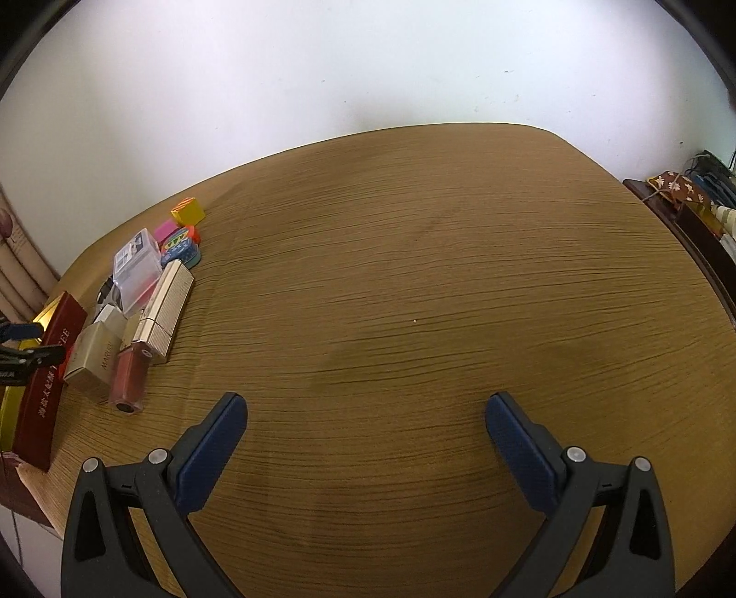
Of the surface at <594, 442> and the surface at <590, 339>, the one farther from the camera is the surface at <590, 339>.
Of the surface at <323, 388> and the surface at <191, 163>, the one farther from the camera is the surface at <191, 163>.
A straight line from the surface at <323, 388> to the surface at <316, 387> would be 0.4 centimeters long.
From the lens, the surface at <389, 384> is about 12.7 centimeters away.
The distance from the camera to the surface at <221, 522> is 9.2 centimeters.
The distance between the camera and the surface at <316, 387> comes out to 13.0 centimeters.
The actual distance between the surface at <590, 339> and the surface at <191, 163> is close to 61.6 centimeters.
